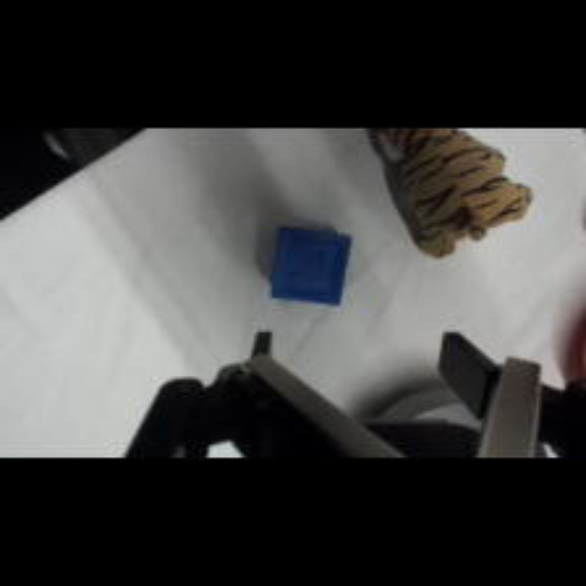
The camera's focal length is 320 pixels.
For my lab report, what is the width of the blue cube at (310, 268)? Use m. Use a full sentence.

The blue cube at (310, 268) measures 0.057 meters across.

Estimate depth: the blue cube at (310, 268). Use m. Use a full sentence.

The depth of the blue cube at (310, 268) is 0.247 meters.

